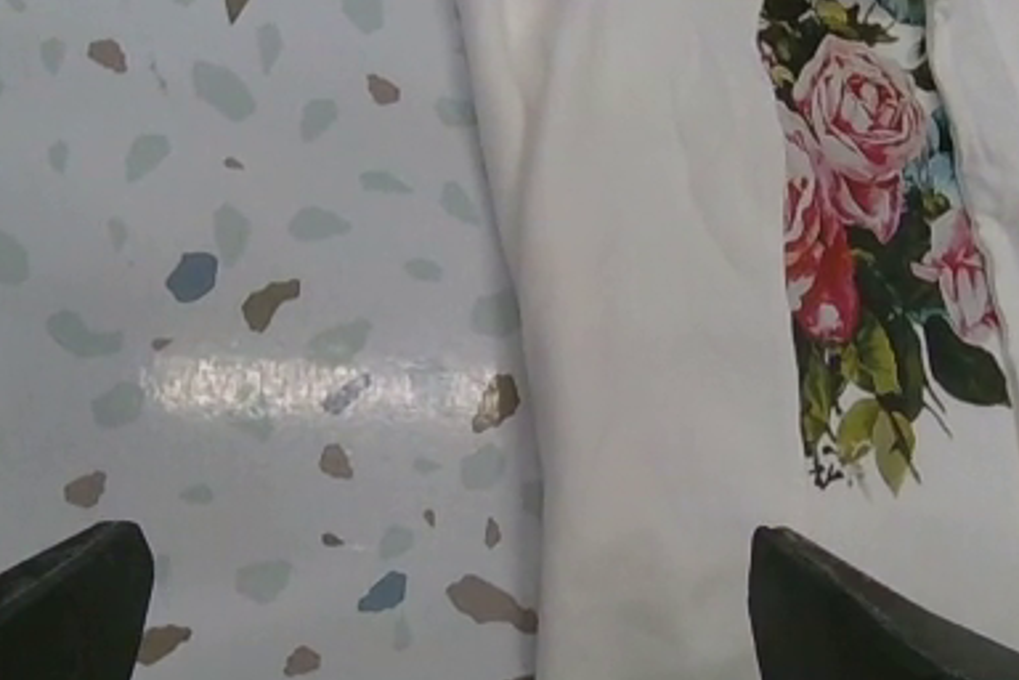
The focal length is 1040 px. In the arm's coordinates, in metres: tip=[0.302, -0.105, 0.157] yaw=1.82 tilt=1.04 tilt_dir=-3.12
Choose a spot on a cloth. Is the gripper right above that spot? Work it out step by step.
Cloth: pixel (800, 203)
Spot straight below the gripper: (278, 545)
Error right in the picture ~ 0.178 m
Error up in the picture ~ 0.119 m
Picture right, in the arm's axes = (cos(yaw), sin(yaw)) = (cos(1.82), sin(1.82)) = (-0.247, 0.969)
Picture up, in the arm's axes = (-sin(yaw), cos(yaw)) = (-0.969, -0.247)
Move = error right * picture right + error up * picture up = 0.178 * (-0.247, 0.969) + 0.119 * (-0.969, -0.247) = (-0.159, 0.143) m
Goal = tip + move = (0.302, -0.105) + (-0.159, 0.143) = (0.143, 0.038) m
Distance to move = sqrt((-0.159)**2 + 0.143**2) = 0.214 m
Lined up (within 0.02 m)? 0.214 >= 0.02, so no
